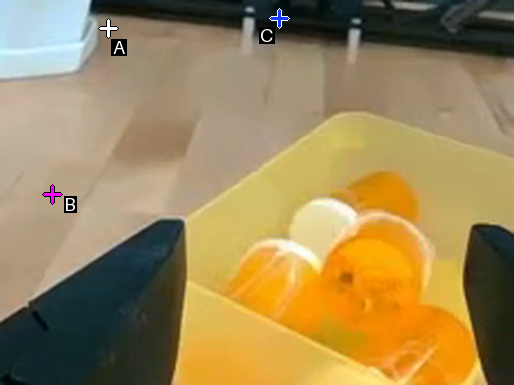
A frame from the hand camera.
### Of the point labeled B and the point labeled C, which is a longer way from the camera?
point labeled C

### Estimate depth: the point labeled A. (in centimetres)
70.4

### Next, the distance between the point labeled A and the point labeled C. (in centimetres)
17.4

